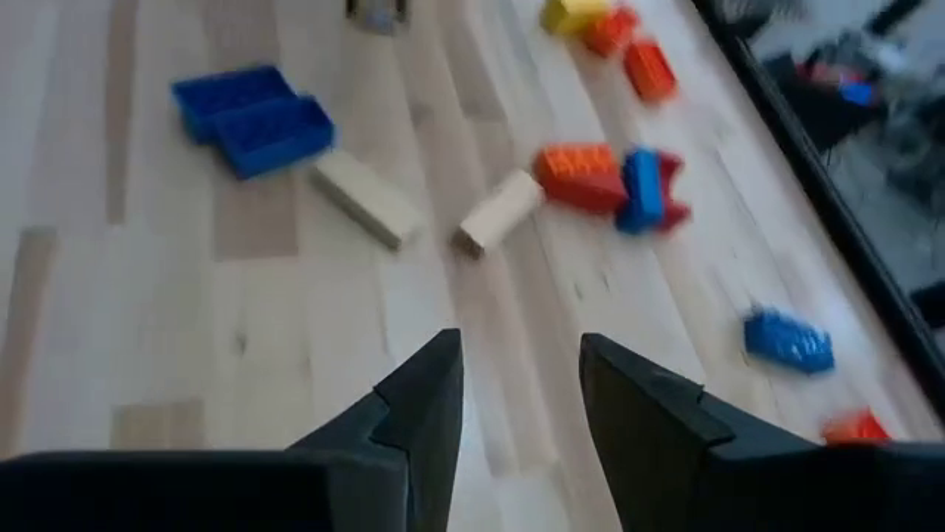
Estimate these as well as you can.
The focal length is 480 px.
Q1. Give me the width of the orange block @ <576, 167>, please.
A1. The estimated width of the orange block @ <576, 167> is 6 cm.

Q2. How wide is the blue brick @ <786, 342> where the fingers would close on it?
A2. The blue brick @ <786, 342> measures 3 cm across.

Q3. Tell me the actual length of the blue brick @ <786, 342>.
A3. In real life, the blue brick @ <786, 342> is about 7 cm long.

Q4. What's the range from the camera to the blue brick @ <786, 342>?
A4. The camera sees the blue brick @ <786, 342> at a depth of 36 cm.

